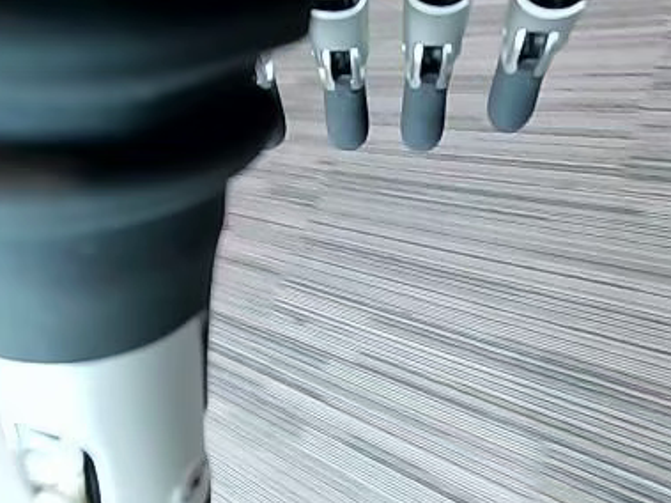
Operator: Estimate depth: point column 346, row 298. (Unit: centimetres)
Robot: Somewhere near 83.0 cm.
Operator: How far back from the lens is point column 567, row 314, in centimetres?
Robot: About 66.1 cm from the camera.
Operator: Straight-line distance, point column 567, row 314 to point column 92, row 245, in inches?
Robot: Estimated: 26.8 in.
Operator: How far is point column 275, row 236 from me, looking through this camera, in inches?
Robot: Point column 275, row 236 sits about 37.7 in away.
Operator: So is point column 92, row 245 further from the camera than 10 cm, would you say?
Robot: nope
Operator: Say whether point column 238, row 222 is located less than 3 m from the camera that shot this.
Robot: yep
